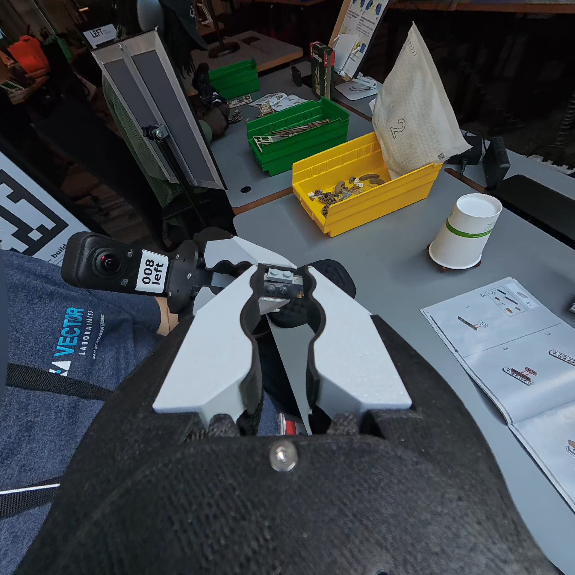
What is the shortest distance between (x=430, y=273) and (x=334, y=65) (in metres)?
0.930

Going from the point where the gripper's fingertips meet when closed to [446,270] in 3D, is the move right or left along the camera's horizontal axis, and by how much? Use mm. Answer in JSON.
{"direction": "right", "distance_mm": 314}

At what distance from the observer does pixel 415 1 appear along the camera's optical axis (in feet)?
5.862

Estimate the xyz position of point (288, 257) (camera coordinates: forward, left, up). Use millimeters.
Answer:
(580, -2, 72)

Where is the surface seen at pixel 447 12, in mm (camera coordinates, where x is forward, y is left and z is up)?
(1709, -1132, 1949)

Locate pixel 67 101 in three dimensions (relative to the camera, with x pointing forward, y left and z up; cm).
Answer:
(99.9, 91.1, 76.9)

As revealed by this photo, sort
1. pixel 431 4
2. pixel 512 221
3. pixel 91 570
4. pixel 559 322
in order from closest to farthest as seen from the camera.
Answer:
pixel 91 570 < pixel 559 322 < pixel 512 221 < pixel 431 4

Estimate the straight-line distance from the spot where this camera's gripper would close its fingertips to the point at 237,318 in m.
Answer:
0.068

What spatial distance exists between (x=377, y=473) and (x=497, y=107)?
9.808 ft

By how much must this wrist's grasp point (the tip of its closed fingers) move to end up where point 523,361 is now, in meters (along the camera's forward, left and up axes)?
(0.204, -0.351, -0.123)

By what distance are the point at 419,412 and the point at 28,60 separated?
5.978 meters

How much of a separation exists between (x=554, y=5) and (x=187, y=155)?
1.941 meters

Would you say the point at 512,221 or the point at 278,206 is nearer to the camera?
the point at 512,221

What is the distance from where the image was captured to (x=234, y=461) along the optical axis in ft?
0.161

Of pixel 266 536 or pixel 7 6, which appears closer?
pixel 266 536

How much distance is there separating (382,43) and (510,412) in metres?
4.214

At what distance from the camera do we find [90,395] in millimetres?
231

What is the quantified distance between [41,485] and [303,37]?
5.157 meters

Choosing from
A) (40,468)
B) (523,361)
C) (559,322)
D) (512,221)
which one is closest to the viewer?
(40,468)

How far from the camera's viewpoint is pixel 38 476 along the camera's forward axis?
0.610 ft

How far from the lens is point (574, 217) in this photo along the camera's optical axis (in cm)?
48.6

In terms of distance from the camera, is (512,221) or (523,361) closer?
(523,361)

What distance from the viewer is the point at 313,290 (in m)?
0.109

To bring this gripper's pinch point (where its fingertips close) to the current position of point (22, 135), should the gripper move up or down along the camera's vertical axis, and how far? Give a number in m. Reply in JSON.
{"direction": "up", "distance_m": 1.254}

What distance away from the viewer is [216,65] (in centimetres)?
160.4

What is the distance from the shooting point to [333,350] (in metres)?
0.079

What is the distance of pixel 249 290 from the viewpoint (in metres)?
0.108
